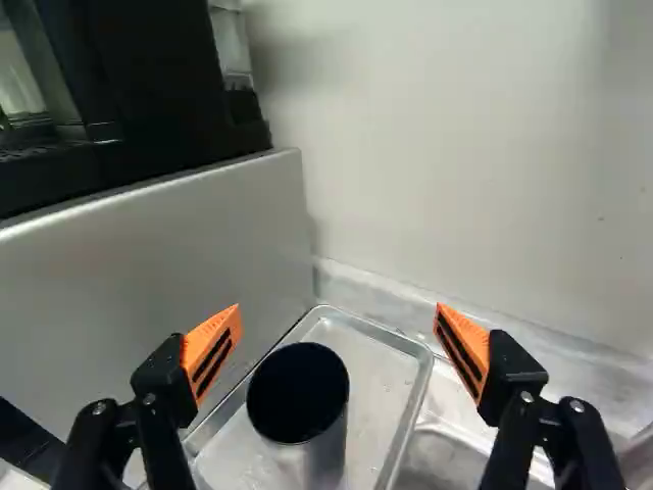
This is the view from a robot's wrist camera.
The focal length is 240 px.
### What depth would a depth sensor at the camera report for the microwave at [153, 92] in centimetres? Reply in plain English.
The camera depth at the microwave at [153, 92] is 21.1 centimetres.

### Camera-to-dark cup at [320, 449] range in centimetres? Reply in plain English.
From where the picture was taken, the dark cup at [320, 449] is about 19.6 centimetres away.

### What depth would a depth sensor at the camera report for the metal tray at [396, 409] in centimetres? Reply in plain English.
The distance from the camera to the metal tray at [396, 409] comes out to 34.1 centimetres.

